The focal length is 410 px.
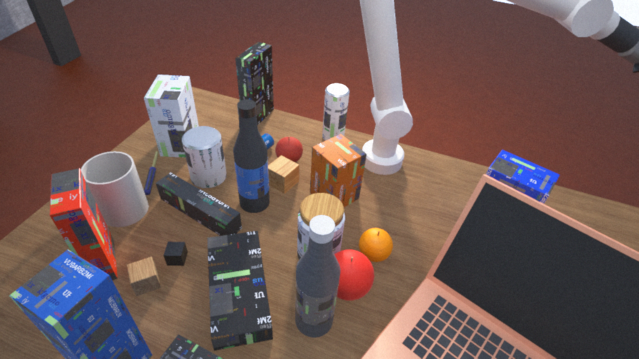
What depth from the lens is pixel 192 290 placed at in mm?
671

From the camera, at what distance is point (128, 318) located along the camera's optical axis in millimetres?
508

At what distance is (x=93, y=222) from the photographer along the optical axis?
61.3cm

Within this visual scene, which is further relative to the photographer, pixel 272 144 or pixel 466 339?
pixel 272 144

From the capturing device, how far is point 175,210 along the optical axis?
794mm

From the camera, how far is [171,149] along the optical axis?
2.928 feet

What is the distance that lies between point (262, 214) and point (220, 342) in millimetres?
270

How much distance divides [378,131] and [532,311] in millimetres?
431

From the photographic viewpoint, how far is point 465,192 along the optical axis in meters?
0.872

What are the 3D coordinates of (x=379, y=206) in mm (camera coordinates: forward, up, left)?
(830, -54, -123)

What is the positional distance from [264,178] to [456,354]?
1.401 feet

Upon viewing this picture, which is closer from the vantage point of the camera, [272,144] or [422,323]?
[422,323]

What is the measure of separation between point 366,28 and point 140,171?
1.797 feet

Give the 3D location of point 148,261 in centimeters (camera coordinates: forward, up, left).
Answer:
(66.2, -13.2, 27.7)

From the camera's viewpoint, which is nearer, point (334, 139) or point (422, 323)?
point (422, 323)

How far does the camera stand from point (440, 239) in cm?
77.5

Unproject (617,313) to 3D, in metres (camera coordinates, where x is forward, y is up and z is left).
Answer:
(0.549, -0.181, -0.402)

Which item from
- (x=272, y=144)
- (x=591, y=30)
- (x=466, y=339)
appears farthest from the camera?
(x=272, y=144)

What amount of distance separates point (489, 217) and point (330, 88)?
44.1 cm

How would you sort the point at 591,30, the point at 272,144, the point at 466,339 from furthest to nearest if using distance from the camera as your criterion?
the point at 272,144
the point at 591,30
the point at 466,339

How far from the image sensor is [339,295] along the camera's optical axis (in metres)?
0.640

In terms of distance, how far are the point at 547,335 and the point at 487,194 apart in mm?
222

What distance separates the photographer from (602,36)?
74.8cm
